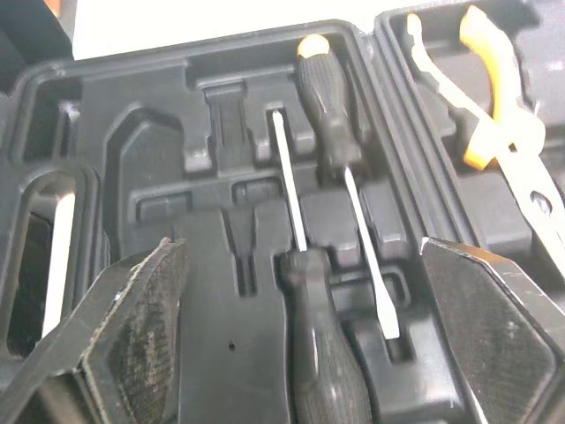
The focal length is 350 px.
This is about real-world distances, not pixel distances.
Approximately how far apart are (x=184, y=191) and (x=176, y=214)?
1.2cm

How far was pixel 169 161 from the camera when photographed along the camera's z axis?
0.176m

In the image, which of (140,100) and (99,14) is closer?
(140,100)

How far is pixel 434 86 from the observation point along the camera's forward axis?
169mm

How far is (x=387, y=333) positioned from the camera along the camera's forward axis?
12.8cm

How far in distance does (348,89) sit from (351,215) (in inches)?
2.81

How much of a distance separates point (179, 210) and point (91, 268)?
0.150ft

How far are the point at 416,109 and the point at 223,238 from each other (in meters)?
0.108

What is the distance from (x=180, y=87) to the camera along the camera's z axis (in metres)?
0.187

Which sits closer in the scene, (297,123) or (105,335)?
(105,335)

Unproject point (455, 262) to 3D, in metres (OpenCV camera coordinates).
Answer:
(0.043, 0.012, 0.084)

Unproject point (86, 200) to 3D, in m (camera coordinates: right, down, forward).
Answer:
(-0.087, -0.005, 0.154)

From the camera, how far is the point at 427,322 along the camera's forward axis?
128 millimetres

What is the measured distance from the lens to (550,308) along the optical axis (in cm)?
6.2

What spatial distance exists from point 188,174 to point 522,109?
16.3 centimetres

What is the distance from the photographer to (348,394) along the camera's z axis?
0.371 feet

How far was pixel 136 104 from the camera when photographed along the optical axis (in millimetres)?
183

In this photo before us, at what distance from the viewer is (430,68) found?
0.174 metres

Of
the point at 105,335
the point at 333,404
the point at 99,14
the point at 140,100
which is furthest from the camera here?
the point at 99,14

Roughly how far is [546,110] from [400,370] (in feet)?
0.461

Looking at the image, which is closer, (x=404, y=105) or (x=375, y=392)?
(x=375, y=392)

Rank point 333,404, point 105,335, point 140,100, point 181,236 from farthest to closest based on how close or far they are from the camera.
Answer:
point 140,100, point 181,236, point 333,404, point 105,335

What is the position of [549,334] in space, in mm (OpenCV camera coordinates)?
(45, 20, 57)
